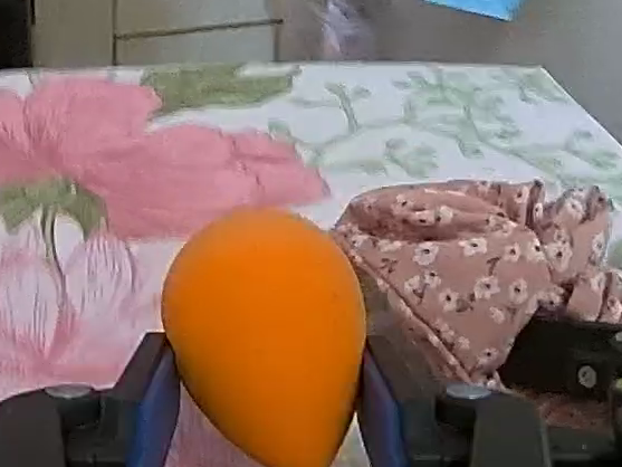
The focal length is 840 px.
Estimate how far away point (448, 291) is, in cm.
19.0
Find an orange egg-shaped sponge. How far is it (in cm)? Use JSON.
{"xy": [265, 320], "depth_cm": 13.8}
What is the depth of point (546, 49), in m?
0.80
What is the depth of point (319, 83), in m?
0.38
